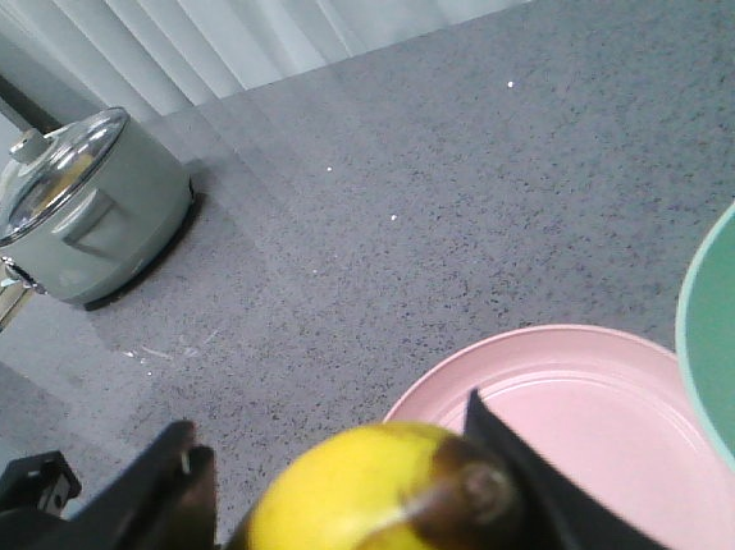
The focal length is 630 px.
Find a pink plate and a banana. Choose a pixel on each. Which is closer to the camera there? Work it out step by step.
Pink plate: pixel (594, 395), depth ≈ 33.4 cm
Banana: pixel (395, 518), depth ≈ 8.0 cm
Depths: 8.0 < 33.4
Closer: banana
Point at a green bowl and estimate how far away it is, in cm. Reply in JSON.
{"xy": [704, 320], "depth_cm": 23.7}
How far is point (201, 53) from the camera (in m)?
1.032
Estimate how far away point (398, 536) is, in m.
0.079
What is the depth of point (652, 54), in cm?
49.9
